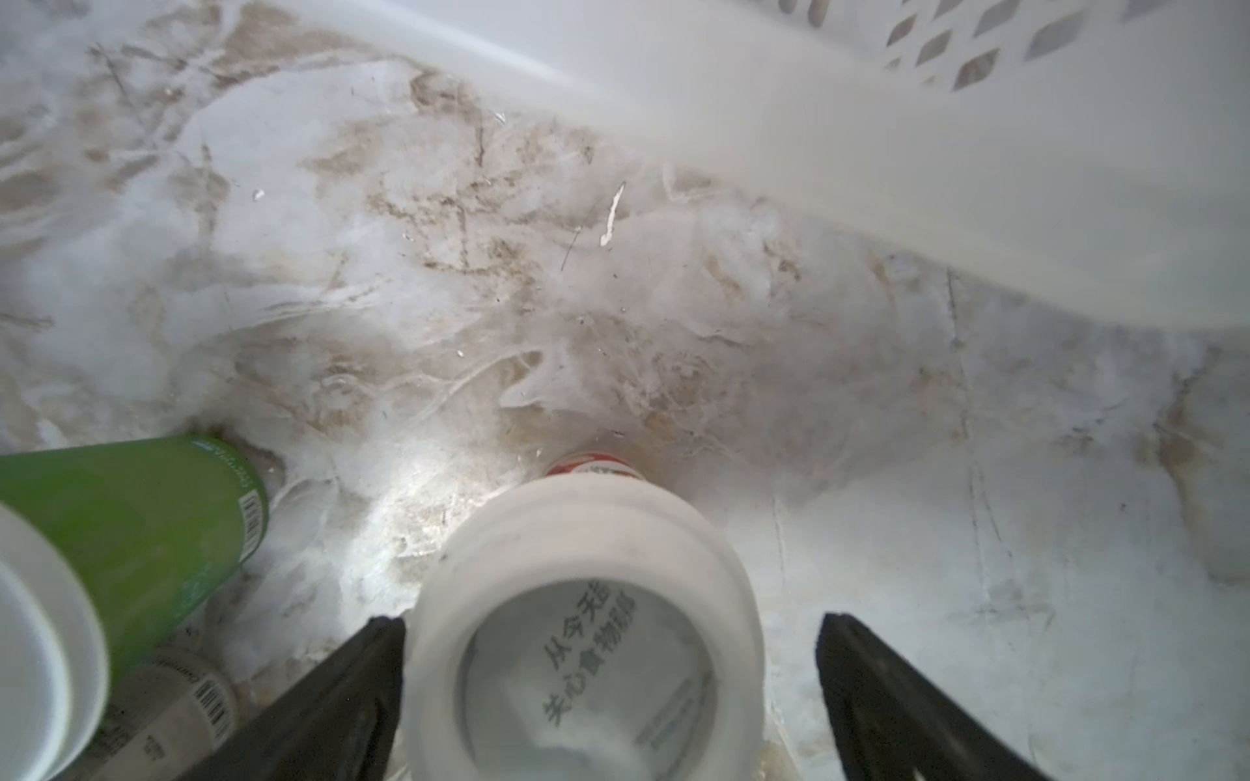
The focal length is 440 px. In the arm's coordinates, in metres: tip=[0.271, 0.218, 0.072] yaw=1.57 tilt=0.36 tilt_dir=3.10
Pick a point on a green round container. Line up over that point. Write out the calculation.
Green round container: pixel (153, 511)
Spot straight below the gripper: (615, 525)
Gap right in the image ≈ -0.119 m
Gap up in the image ≈ 0.019 m
Image right, in the arm's axes = (cos(yaw), sin(yaw)) = (cos(1.57), sin(1.57)) = (0.001, 1.000)
Image up, in the arm's axes = (-sin(yaw), cos(yaw)) = (-1.000, 0.001)
Move = gap right * image right + gap up * image up = -0.119 * (0.001, 1.000) + 0.019 * (-1.000, 0.001) = (-0.019, -0.119) m
New position = tip + move = (0.271, 0.218) + (-0.019, -0.119) = (0.252, 0.099) m
Length of the move = sqrt((-0.019)^2 + (-0.119)^2) = 0.121 m
Lined up before moving (within 0.02 m)? 0.121 >= 0.02, so no
